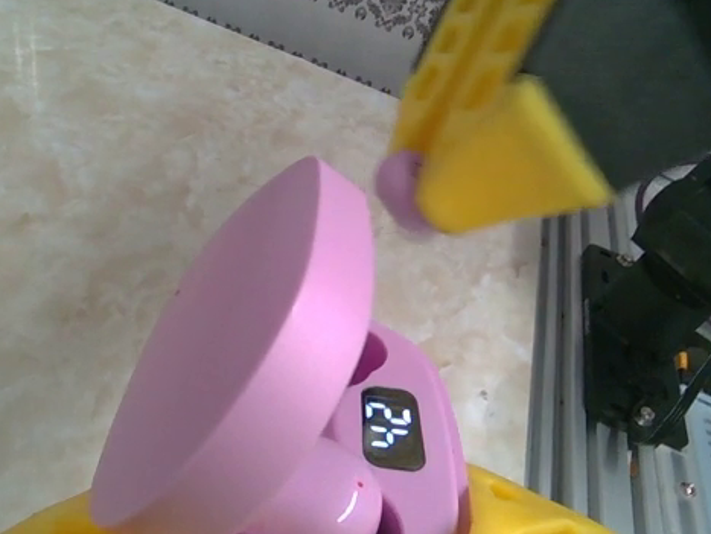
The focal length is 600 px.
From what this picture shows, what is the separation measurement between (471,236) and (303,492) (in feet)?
1.564

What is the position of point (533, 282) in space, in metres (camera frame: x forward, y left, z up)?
(0.509, -0.146, -0.013)

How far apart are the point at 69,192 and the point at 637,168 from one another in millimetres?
389

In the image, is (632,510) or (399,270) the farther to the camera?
(399,270)

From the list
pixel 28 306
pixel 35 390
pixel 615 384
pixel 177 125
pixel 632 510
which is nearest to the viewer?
pixel 35 390

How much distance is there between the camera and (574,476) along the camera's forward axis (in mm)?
377

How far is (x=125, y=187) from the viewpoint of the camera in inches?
17.20

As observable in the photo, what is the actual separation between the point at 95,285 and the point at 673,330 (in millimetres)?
398

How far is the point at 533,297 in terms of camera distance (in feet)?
1.618

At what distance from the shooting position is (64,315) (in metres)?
0.341

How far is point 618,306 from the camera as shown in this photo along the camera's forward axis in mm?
463

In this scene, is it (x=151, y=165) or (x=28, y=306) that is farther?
(x=151, y=165)

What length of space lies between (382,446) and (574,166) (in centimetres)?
7.6

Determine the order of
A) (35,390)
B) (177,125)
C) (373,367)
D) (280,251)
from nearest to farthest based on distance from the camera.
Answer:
1. (280,251)
2. (373,367)
3. (35,390)
4. (177,125)

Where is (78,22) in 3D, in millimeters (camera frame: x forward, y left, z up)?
(588, 280, 248)

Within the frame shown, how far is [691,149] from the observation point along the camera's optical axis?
13.3cm

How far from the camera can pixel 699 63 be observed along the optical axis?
126 millimetres

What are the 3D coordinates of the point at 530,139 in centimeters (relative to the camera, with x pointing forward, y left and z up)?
(12.4, -3.5, 2.6)

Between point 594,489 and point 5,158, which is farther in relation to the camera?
point 5,158

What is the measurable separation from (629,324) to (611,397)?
0.202 ft

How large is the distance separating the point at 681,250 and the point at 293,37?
20.49 inches

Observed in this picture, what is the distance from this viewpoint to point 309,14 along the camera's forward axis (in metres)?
0.719

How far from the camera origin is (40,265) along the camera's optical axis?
1.184 ft
